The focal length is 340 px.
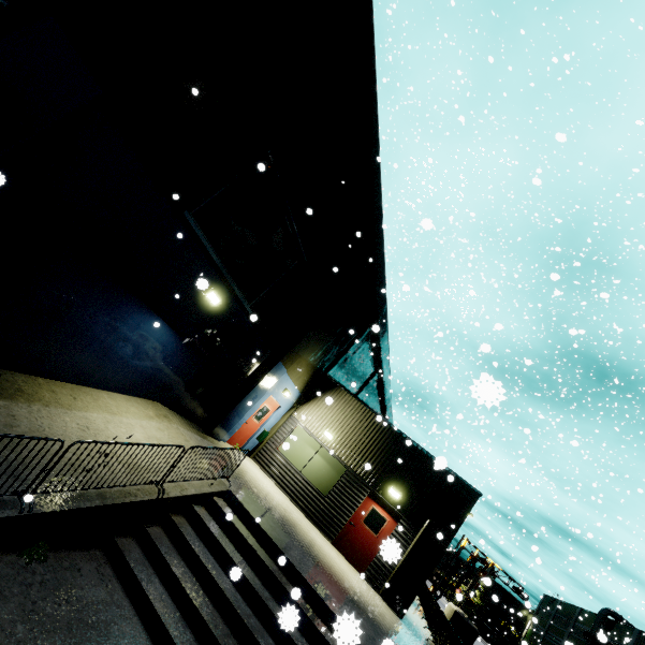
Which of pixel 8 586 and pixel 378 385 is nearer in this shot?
pixel 8 586

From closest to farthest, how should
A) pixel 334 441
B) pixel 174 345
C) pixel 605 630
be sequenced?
pixel 174 345 < pixel 334 441 < pixel 605 630

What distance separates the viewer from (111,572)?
536 cm

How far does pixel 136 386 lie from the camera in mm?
9092

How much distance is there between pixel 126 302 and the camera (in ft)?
25.3

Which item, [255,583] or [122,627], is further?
[255,583]

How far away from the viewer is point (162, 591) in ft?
18.0

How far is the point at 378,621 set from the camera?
861cm

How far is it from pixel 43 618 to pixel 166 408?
21.3 ft

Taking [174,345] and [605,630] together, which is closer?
[174,345]

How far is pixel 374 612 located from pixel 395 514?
4.18 metres

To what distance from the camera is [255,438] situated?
14884 mm

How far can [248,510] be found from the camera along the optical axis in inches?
311

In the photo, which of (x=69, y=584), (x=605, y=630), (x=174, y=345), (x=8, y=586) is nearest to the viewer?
(x=8, y=586)

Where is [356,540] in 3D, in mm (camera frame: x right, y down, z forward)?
(1332, 8371, 12822)

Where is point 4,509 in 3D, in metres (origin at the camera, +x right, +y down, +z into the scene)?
(-3.82, 2.28, 4.18)

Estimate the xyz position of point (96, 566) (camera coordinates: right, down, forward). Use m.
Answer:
(-3.45, 3.75, 5.24)

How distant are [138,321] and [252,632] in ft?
21.4

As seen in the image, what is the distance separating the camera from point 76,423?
658 cm

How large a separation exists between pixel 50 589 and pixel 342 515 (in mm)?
10786

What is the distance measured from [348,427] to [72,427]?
10800mm

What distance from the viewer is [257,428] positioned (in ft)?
48.4

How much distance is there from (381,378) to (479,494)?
417 inches
